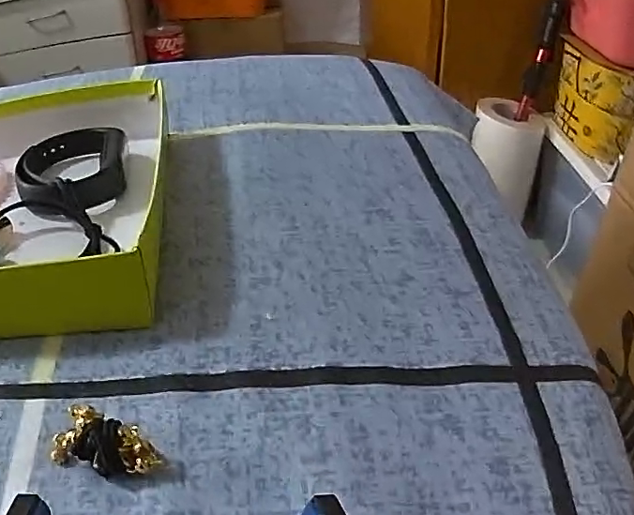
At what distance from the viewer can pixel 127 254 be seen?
165mm

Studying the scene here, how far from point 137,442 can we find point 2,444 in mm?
47

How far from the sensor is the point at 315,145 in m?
0.283

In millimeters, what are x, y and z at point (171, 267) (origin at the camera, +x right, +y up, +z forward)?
(-53, -3, 208)

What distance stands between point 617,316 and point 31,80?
4.300 ft

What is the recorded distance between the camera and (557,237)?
3.282ft

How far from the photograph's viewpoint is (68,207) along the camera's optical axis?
22.1 centimetres

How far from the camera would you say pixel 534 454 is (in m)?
0.153

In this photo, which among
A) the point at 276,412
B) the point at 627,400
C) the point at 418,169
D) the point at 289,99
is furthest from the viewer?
the point at 627,400

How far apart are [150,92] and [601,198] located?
0.775 metres

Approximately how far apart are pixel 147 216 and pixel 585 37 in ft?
3.065

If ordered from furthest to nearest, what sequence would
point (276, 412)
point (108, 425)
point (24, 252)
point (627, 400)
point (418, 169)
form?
1. point (627, 400)
2. point (418, 169)
3. point (24, 252)
4. point (276, 412)
5. point (108, 425)

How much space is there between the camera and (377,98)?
1.091 ft

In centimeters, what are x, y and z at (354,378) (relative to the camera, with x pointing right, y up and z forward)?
(1.2, -3.5, 17.0)

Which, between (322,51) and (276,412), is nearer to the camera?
(276,412)

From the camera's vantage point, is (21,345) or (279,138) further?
(279,138)

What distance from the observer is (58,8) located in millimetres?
1155

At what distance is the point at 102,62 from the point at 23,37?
201 mm

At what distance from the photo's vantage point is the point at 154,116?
0.284 meters

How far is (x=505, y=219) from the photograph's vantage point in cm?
24.5

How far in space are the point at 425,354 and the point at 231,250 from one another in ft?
0.273

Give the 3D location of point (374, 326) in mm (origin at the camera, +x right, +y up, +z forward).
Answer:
(19, -22, 188)
